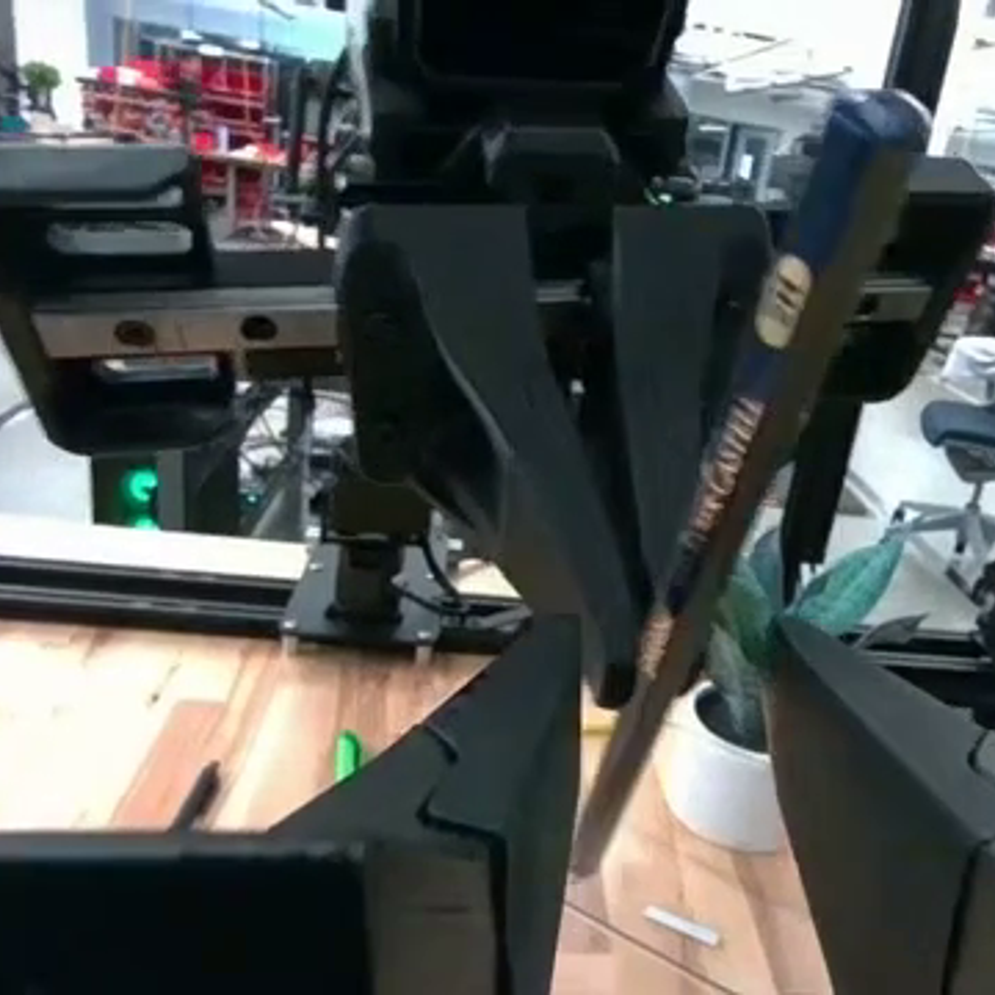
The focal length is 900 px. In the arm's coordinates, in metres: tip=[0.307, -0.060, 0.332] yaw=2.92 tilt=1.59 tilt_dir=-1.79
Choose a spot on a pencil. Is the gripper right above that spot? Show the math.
Pencil: pixel (780, 360)
Spot straight below the gripper: (688, 661)
Gap right in the image ≈ -0.002 m
Gap up in the image ≈ -0.025 m, ignoring height (the point only appears above the landing spot because of the viewpoint)
Image right, in the arm's axes = (cos(yaw), sin(yaw)) = (cos(2.92), sin(2.92)) = (-0.976, 0.220)
Image up, in the arm's axes = (-sin(yaw), cos(yaw)) = (-0.220, -0.976)
Move = gap right * image right + gap up * image up = -0.002 * (-0.976, 0.220) + (-0.025) * (-0.220, -0.976) = (0.007, 0.024) m
Target = tip + move = (0.307, -0.060) + (0.007, 0.024) = (0.314, -0.036) m
Length of the move = sqrt(0.007^2 + 0.024^2) = 0.025 m
Lined up (within 0.02 m)? 0.025 >= 0.02, so no
